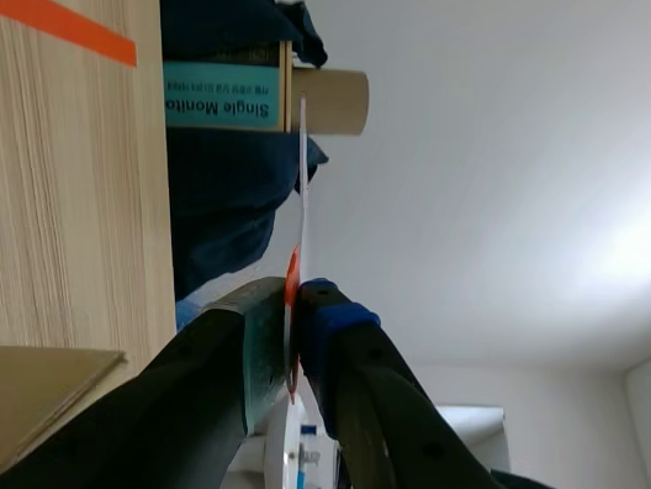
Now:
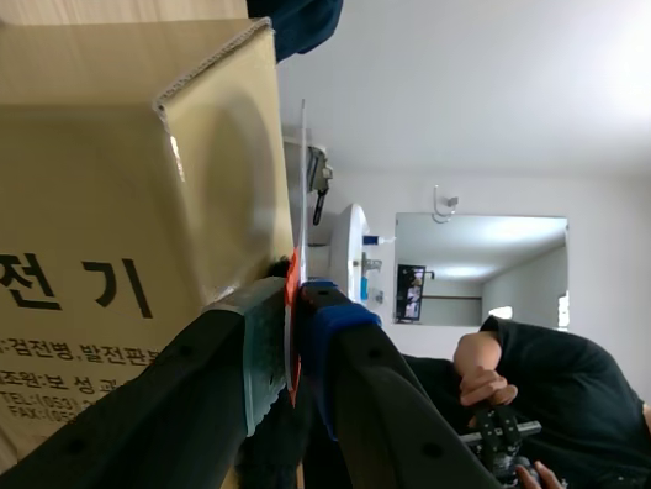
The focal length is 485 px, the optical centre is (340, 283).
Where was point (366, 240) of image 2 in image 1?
[304, 429]
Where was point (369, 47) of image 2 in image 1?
[307, 250]
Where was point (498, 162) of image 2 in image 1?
[433, 352]
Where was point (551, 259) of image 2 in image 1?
[489, 446]
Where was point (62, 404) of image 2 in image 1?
out of view
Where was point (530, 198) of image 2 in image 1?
[467, 387]
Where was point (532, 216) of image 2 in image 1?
[469, 405]
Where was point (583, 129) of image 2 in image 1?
[508, 325]
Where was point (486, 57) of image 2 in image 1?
[414, 263]
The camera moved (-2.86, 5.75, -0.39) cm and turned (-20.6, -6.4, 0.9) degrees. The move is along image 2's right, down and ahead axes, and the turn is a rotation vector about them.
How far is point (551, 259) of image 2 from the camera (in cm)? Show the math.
Match in image 1: (489, 446)
Lens distortion: small
Without the rotation = (489, 446) rotated by (20.6, 6.4, -0.9) degrees = (543, 266)
Shift in x = 543 - 551 = -8 px, too small to triangulate
Depth by eye ≈ 250.7 cm
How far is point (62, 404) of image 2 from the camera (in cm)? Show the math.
Match in image 1: out of view, so can't triangulate
Depth by eye ≈ 17.2 cm
